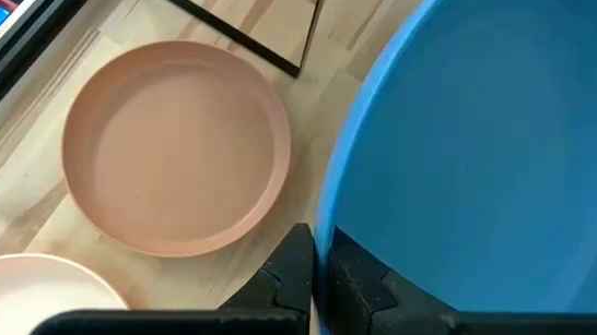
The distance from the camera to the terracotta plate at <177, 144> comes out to 31cm.
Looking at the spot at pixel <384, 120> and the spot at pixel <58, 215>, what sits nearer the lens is the spot at pixel <384, 120>.
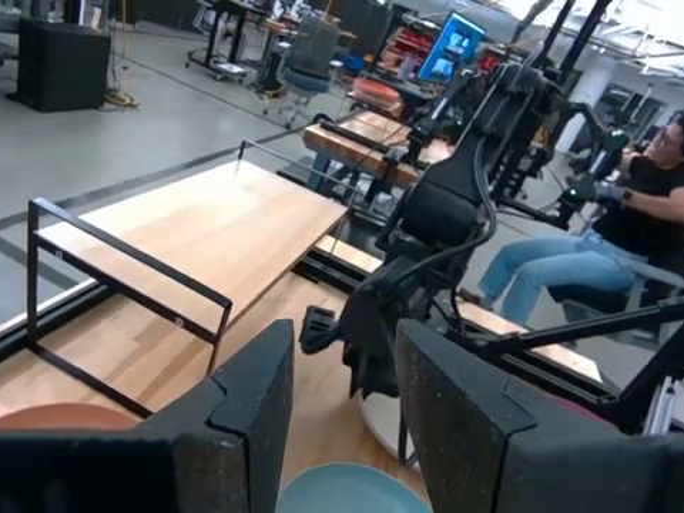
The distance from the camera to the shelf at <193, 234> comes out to 49cm.
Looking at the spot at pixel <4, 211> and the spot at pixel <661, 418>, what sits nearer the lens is the spot at pixel <661, 418>.
